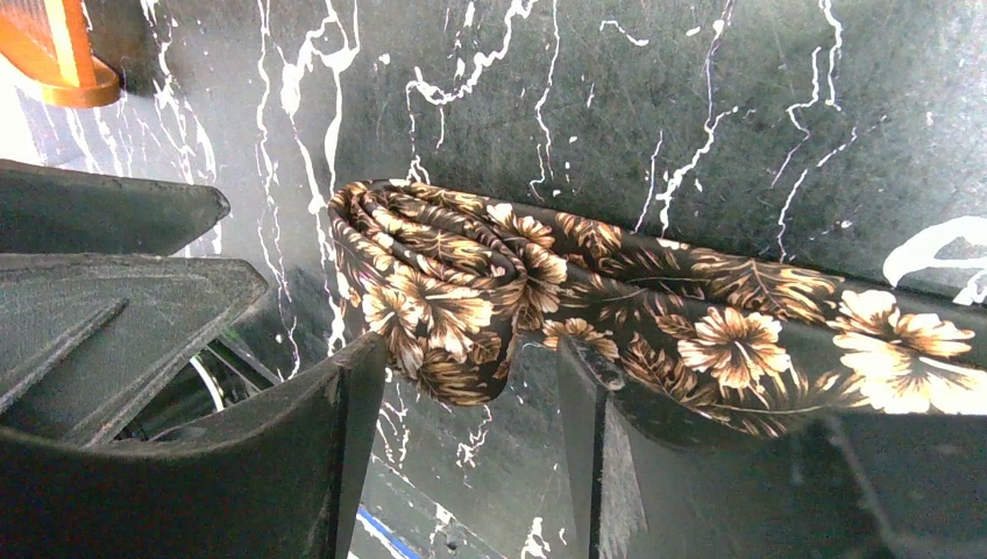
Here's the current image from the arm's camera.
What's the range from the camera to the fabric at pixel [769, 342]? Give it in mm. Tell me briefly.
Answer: Approximately 123 mm.
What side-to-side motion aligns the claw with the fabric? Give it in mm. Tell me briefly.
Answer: 75 mm to the right, more or less.
